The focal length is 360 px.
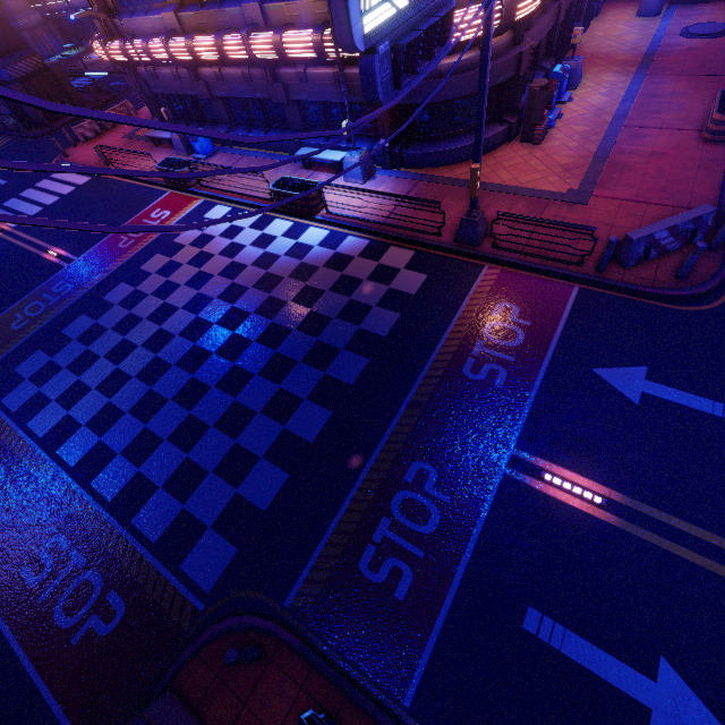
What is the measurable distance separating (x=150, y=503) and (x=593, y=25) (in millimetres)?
31831

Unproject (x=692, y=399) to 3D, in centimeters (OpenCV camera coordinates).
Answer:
(721, 80, 792)

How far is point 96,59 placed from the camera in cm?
3997

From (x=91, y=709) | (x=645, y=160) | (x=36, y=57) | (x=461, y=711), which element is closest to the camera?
(x=461, y=711)

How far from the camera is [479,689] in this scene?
19.1ft

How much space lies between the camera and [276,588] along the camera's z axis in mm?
7164

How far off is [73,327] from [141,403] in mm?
5416

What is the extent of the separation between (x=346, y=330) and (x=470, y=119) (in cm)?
1043

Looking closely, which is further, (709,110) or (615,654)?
(709,110)

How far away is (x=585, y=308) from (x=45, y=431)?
1560 centimetres

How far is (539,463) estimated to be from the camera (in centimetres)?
768

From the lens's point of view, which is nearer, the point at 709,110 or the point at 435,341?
the point at 435,341

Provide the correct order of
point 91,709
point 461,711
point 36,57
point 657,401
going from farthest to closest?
1. point 36,57
2. point 657,401
3. point 91,709
4. point 461,711

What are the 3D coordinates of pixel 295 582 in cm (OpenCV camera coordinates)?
(-133, 436, 717)

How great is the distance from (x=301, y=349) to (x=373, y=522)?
17.2 feet

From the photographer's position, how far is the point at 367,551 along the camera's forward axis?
7273 mm

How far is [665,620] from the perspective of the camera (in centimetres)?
594

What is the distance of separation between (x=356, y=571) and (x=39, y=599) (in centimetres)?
696

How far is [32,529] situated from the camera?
8.79 metres

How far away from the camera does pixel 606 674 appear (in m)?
5.69

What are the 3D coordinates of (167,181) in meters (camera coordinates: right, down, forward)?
(-9.83, -9.09, 18.23)

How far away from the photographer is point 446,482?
307 inches

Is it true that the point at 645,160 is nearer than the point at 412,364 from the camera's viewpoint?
No
